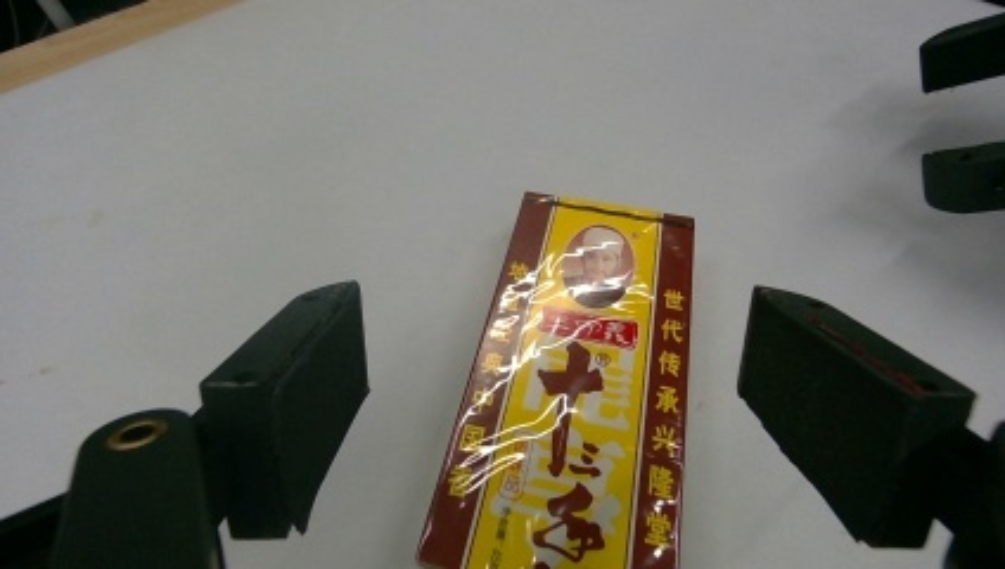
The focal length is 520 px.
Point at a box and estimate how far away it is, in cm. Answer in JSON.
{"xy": [555, 499], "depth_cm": 12.2}
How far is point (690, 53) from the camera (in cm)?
26.5
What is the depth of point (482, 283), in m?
0.19
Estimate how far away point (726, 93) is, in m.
0.24
